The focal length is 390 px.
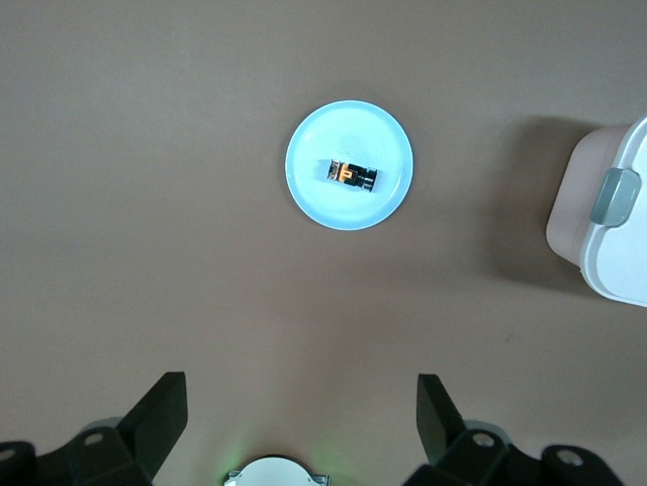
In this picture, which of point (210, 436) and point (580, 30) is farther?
point (210, 436)

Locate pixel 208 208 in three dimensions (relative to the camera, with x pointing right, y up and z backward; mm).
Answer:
(-182, 61, -603)

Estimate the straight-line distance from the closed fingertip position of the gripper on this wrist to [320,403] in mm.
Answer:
565

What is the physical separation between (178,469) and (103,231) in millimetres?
459

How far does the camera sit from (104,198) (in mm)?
600

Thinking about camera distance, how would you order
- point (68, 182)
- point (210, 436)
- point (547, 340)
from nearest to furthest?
1. point (68, 182)
2. point (547, 340)
3. point (210, 436)

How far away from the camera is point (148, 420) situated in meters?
0.119

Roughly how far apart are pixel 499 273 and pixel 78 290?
0.686 m

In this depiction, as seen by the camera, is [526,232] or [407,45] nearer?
[407,45]

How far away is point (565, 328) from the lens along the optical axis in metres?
0.651

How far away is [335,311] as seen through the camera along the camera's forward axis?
0.645 meters

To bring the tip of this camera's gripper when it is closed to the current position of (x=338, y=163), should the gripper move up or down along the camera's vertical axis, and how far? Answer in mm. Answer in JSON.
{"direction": "up", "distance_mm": 180}

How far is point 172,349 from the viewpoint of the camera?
663mm

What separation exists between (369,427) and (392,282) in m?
0.276

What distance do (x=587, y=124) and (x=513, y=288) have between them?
26.8 centimetres

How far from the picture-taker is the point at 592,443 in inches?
27.87

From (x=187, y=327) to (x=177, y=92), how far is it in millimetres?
368

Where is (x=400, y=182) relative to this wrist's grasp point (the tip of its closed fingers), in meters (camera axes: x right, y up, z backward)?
(0.120, 0.158, -0.417)

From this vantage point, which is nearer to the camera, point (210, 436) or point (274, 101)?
point (274, 101)

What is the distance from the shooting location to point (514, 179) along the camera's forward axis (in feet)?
1.939

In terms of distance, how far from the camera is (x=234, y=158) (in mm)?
585

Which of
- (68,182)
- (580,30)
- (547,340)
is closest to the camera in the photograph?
(580,30)

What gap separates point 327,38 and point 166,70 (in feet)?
0.763

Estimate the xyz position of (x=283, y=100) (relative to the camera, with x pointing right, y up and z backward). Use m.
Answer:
(-0.062, 0.212, -0.565)

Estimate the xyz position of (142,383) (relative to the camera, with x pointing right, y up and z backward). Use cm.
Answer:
(-32.2, -23.7, -67.9)

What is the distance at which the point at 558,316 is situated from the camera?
646mm

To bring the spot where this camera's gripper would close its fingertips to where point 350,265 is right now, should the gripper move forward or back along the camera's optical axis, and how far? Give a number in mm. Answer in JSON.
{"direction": "forward", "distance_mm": 461}
